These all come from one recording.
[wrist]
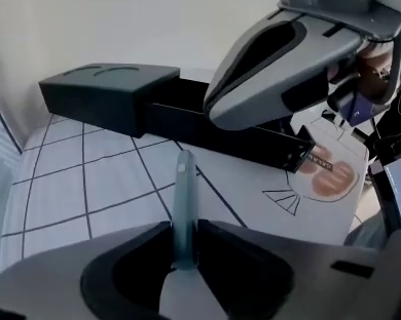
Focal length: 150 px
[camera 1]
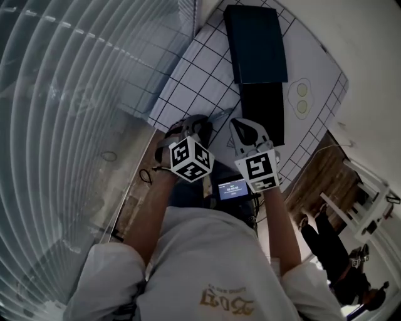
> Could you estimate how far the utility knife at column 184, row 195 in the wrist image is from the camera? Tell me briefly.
That's 121 mm.
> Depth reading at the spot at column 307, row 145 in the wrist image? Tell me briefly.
I'd say 156 mm.
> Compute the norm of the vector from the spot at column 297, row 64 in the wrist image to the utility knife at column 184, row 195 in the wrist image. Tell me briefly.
Best guess: 114 mm.
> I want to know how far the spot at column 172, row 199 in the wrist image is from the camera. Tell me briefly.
It's 139 mm away.
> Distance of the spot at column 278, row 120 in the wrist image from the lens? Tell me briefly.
Close to 259 mm.
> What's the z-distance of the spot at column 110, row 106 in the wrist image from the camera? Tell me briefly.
Close to 172 mm.
